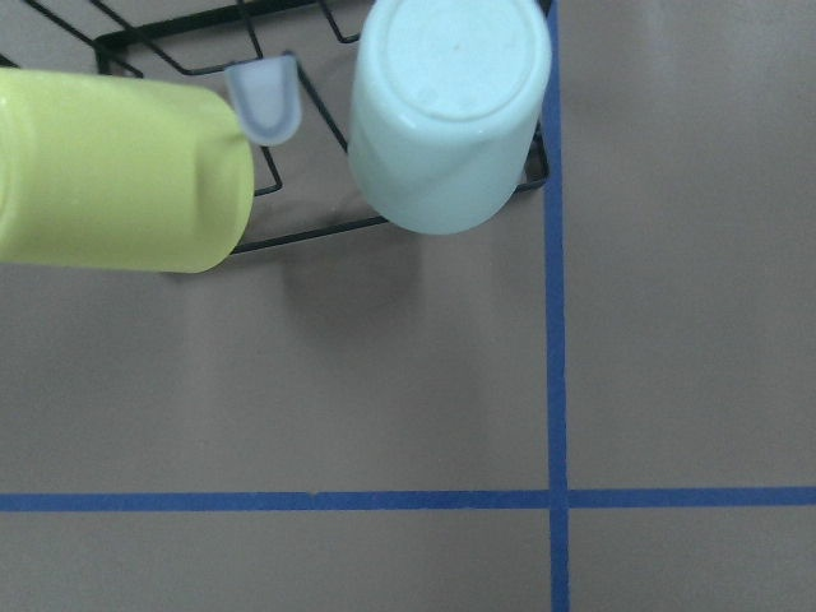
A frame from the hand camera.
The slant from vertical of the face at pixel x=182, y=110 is 31°.
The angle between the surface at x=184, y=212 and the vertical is 27°.
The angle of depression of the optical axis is 87°.
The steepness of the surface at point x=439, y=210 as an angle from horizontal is 73°.
